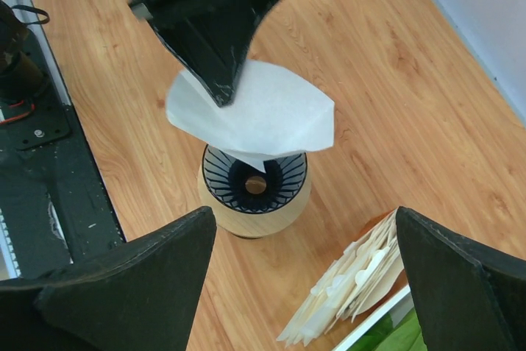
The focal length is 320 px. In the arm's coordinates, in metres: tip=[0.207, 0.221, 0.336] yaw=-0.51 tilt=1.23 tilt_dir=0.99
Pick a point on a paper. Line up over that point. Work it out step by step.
Paper: pixel (274, 124)
Spot straight below the gripper: (263, 263)
Error right in the picture ≈ -0.008 m (as if seen from straight overhead; perspective puts the point's pixel right of the landing spot)
Error up in the picture ≈ 0.080 m
Picture right, in the arm's axes = (cos(yaw), sin(yaw)) = (cos(-0.51), sin(-0.51)) = (0.873, -0.488)
Picture up, in the arm's axes = (-sin(yaw), cos(yaw)) = (0.488, 0.873)
Move = error right × picture right + error up × picture up = -0.008 × (0.873, -0.488) + 0.080 × (0.488, 0.873) = (0.032, 0.074) m
Target = tip + move = (0.207, 0.221) + (0.032, 0.074) = (0.239, 0.295) m
Distance to move = √(0.032² + 0.074²) = 0.081 m
Lined up already (within 0.02 m)? 0.081 ≥ 0.02, so no
